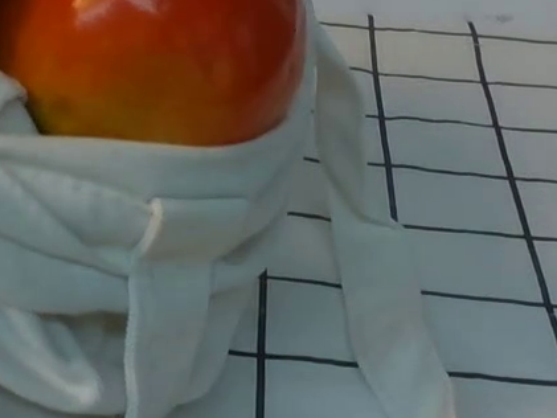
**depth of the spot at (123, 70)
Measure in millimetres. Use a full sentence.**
The depth of the spot at (123, 70) is 226 mm.

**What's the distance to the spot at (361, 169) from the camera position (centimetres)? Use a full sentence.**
In this image, the depth of the spot at (361, 169) is roughly 41.2 cm.

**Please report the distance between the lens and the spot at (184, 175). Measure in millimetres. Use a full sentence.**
The spot at (184, 175) is at a depth of 229 mm.

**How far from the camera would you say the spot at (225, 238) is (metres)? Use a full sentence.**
The depth of the spot at (225, 238) is 0.246 m.

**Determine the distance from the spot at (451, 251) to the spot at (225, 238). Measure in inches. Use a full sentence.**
The actual distance between the spot at (451, 251) and the spot at (225, 238) is close to 7.3 in.

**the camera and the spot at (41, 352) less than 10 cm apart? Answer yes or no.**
no

